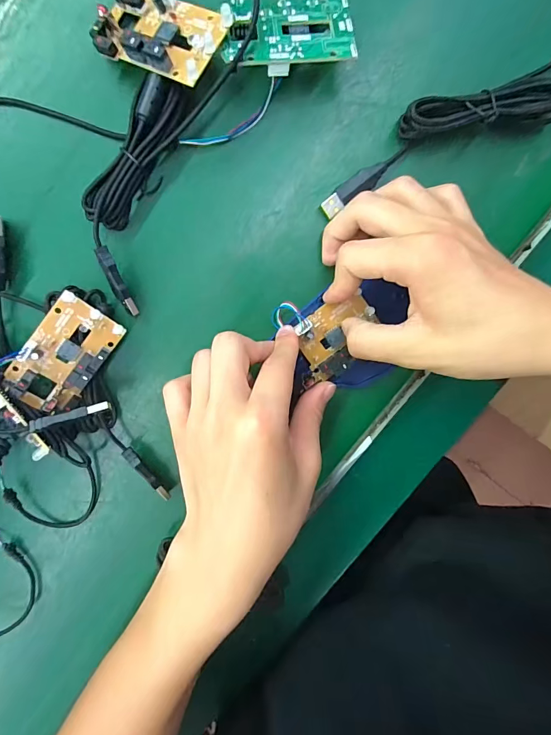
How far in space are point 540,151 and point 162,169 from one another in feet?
0.832

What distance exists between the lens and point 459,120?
22.5 centimetres

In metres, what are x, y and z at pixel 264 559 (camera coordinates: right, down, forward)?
(-0.006, 0.103, 0.204)

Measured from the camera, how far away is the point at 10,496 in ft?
0.885

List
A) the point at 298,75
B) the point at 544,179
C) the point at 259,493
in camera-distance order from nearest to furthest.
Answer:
the point at 259,493 → the point at 298,75 → the point at 544,179

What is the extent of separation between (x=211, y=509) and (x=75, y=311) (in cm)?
14.9

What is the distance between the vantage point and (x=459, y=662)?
0.214 meters

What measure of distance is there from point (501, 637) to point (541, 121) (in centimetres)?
31.1

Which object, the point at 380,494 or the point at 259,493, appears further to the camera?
the point at 380,494

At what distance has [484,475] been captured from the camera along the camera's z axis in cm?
114.8

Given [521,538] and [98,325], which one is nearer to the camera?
[98,325]

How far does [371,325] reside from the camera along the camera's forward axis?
0.735ft

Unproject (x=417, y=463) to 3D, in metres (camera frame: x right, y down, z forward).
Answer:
(0.108, 0.073, 0.290)

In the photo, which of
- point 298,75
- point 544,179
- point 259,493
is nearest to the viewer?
point 259,493

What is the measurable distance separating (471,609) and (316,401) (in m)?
0.153

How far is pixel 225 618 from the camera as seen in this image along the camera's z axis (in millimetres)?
205

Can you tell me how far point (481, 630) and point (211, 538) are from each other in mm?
162

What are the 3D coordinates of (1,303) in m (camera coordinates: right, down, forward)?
(-0.187, -0.044, 0.243)

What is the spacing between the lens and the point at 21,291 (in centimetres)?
24.7

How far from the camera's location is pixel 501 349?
19.2 cm

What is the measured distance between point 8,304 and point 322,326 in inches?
8.55

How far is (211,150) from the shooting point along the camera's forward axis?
0.239 m

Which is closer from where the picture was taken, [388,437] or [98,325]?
[98,325]
